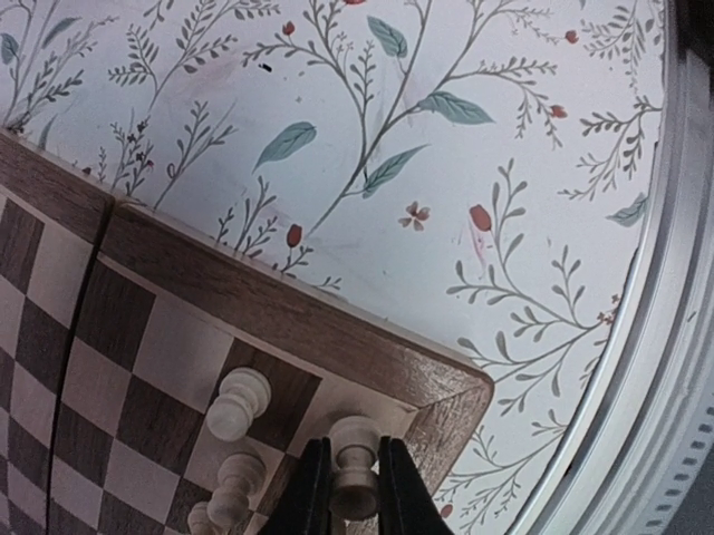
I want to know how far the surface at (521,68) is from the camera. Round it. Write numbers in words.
fourteen centimetres
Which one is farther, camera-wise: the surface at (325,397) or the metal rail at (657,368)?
the metal rail at (657,368)
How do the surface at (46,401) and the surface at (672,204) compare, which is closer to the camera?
the surface at (46,401)
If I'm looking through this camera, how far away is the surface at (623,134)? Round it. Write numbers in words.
fourteen centimetres
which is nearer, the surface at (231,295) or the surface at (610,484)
the surface at (231,295)
